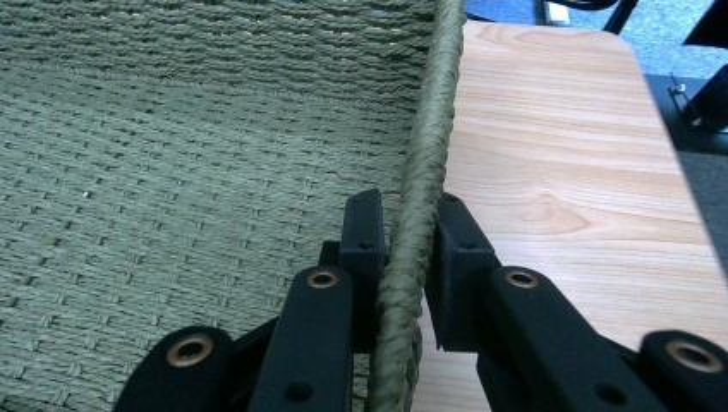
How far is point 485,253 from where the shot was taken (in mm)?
75

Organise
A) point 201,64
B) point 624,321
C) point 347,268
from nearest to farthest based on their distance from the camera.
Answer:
point 347,268
point 624,321
point 201,64

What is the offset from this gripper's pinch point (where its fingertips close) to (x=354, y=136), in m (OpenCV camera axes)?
(-0.014, -0.049, 0.117)

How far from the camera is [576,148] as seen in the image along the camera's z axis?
23.5 cm

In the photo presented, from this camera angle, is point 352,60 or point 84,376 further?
point 352,60

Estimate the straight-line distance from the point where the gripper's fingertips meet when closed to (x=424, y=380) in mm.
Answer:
87

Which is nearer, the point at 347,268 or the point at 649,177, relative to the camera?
the point at 347,268

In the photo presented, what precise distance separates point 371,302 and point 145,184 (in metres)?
0.188

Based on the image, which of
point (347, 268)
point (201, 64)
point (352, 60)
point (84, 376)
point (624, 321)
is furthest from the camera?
point (201, 64)

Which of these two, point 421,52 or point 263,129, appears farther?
point 263,129

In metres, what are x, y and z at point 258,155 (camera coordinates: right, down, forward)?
(-0.063, -0.030, 0.224)

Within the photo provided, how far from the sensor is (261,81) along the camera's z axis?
0.241 metres

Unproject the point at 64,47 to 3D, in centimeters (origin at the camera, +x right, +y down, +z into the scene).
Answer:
(-20.0, -10.6, 24.8)

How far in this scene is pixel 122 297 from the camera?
0.176m

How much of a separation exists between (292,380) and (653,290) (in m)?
0.206

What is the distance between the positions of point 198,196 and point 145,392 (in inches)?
6.80

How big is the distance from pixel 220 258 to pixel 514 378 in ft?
0.513

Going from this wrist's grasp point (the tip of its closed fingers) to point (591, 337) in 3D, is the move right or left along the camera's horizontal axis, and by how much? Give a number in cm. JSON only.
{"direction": "right", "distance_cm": 2.6}

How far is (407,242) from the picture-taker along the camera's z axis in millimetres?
79

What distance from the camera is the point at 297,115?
23.9 cm

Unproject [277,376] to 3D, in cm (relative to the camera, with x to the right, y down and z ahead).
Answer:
(-1.2, 2.3, 5.0)

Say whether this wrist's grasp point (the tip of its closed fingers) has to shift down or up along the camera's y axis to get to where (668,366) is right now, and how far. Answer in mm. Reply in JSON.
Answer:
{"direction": "down", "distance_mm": 17}

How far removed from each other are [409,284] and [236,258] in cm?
13.4

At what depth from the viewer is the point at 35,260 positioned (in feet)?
0.624

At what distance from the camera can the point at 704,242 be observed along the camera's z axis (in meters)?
0.200

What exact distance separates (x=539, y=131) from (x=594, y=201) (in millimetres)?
57

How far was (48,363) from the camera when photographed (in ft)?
0.526
